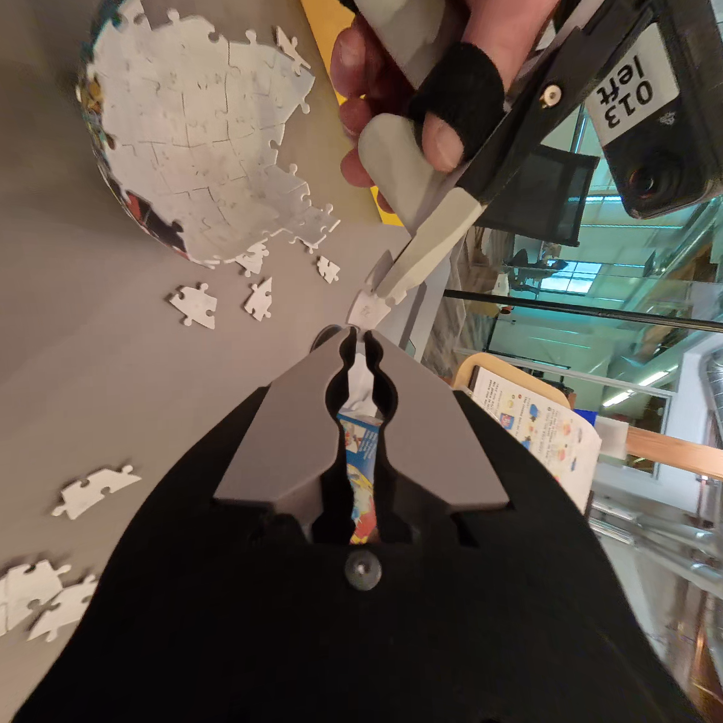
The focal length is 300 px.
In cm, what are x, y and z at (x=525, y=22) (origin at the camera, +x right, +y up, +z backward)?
(5.7, 11.8, -10.5)

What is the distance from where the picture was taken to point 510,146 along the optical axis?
0.368ft

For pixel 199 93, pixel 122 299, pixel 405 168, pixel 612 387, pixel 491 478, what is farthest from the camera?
pixel 612 387

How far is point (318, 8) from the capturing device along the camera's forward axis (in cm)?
25.3

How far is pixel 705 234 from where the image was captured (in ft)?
12.675

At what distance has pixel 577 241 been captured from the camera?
1060 millimetres

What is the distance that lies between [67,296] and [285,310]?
176 mm

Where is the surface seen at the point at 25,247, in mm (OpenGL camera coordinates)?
(-170, 57, -153)

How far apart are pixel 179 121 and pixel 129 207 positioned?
7.7 centimetres

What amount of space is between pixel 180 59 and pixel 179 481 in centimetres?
21.3

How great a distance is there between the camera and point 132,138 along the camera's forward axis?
154 mm

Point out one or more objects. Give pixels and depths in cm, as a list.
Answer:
- half-built ball (195, 145): 18.6 cm

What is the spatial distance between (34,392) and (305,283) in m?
0.234

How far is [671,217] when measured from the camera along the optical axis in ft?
12.509

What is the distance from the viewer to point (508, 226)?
1097 millimetres

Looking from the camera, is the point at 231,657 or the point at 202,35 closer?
the point at 231,657

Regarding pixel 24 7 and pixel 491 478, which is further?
pixel 24 7

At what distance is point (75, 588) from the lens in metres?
0.208
